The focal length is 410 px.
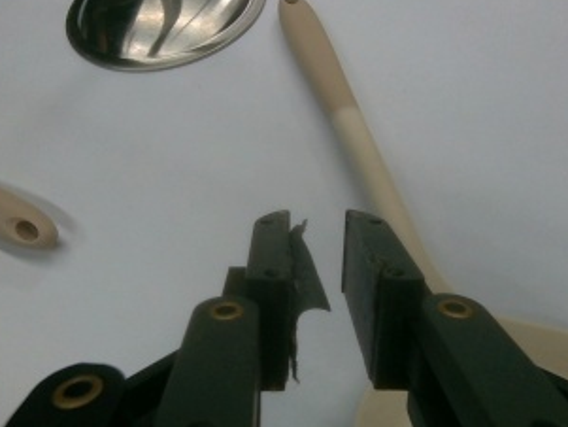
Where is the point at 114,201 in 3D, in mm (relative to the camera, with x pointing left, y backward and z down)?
(91, -219, -7)

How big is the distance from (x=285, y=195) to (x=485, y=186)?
10.1cm

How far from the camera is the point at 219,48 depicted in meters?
0.272

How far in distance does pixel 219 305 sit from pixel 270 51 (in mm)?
230

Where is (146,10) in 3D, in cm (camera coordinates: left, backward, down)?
(9.8, -29.1, -14.5)

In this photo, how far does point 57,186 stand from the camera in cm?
22.6

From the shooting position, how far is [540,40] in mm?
255

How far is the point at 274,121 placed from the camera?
9.37 inches

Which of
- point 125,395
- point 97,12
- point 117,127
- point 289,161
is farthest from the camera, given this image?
point 97,12

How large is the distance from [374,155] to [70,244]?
0.161m

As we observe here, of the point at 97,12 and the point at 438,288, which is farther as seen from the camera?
the point at 97,12

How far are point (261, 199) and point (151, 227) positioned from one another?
0.058 meters

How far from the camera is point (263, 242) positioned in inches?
3.63

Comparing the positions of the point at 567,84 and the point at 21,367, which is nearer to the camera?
the point at 21,367

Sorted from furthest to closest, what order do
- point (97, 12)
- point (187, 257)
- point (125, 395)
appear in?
point (97, 12), point (187, 257), point (125, 395)

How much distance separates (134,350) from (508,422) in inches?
6.46

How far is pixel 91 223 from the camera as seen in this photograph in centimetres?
21.3

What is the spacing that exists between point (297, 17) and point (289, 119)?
0.076m

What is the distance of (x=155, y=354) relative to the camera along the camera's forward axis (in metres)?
0.177

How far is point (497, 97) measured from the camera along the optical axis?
0.235 m

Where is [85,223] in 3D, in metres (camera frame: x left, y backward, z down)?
(0.104, -0.213, 0.005)

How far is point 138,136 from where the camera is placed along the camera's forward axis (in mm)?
240

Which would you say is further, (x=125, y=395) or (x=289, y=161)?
(x=289, y=161)
